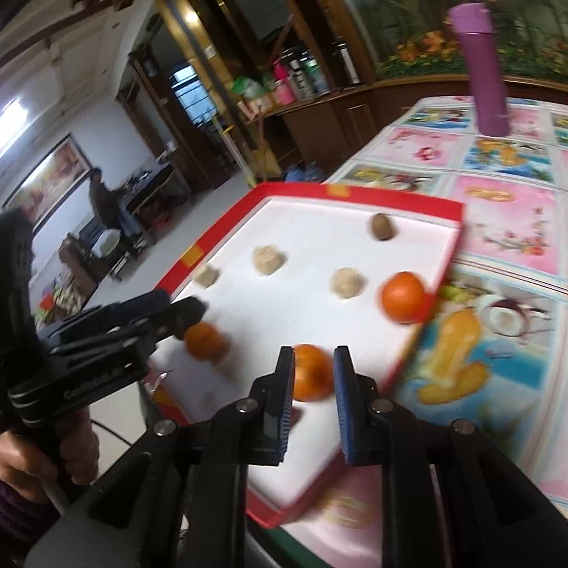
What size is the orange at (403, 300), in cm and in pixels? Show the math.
Physical size ≈ 3.1 cm
Edges: (395, 274), (411, 322)
Apparent size = sqrt((411 - 395)^2 + (322 - 274)^2) = 51 px
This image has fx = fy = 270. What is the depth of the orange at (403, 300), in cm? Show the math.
Depth = focal length * physical size / apparent size = 270 * 3.1 / 51 = 16.4 cm
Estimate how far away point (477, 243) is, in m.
0.19
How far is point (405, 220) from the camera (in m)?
0.24
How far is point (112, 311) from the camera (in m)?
0.16
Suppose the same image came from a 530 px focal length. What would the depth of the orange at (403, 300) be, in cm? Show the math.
Depth = focal length * physical size / apparent size = 530 * 3.1 / 51 = 32.2 cm
